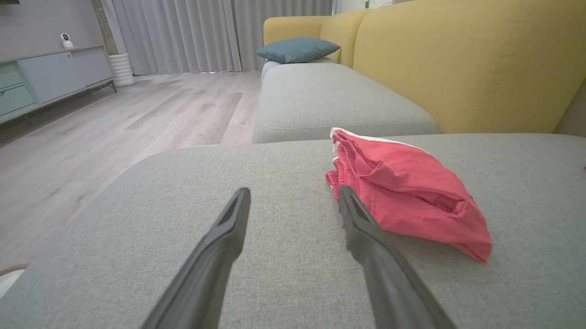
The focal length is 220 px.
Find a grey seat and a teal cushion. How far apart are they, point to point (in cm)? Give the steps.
Grey seat: pixel (92, 284), depth ≈ 20.8 cm
Teal cushion: pixel (300, 49), depth ≈ 155.6 cm
Offset in the image plane ≈ 101.8 cm
Depth offset = 155.6 - 20.8 = 134.8 cm
Straight-line distance = √(offset in the image plane² + depth offset²) = √(101.8² + 134.8²) = 168.9 cm
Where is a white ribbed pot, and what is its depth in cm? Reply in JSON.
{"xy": [121, 60], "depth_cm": 262.3}
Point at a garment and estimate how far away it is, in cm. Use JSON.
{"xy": [418, 200], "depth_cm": 20.6}
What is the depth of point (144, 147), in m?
1.289
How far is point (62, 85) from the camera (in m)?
1.819
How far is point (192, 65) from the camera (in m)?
3.404
